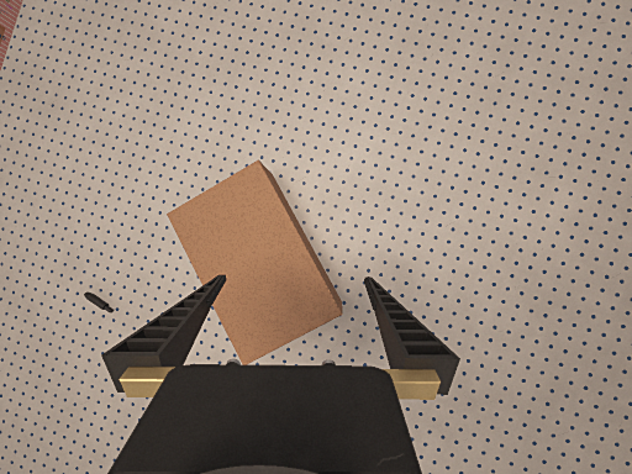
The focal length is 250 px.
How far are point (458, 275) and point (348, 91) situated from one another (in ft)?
0.821

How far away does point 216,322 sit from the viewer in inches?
12.06

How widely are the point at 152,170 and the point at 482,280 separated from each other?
42.0 centimetres

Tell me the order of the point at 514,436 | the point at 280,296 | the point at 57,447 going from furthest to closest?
the point at 57,447 → the point at 514,436 → the point at 280,296

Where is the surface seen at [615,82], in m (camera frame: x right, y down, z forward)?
(0.326, -0.169, 0.270)

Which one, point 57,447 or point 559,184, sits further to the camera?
point 57,447

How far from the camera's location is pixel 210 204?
0.254 meters

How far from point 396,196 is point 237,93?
235mm

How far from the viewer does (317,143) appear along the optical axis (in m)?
0.300

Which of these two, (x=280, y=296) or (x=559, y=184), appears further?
(x=559, y=184)

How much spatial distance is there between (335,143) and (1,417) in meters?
0.566

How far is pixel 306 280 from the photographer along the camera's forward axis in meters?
0.243

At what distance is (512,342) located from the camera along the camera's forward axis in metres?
0.274

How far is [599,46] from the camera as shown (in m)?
0.273

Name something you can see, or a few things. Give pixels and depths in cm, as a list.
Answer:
- plug (98, 301): 31.3 cm
- box (256, 262): 24.8 cm

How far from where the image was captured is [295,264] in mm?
244

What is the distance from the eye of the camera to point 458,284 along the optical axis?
281 millimetres

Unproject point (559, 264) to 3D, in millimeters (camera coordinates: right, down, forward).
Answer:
(266, 30, 271)
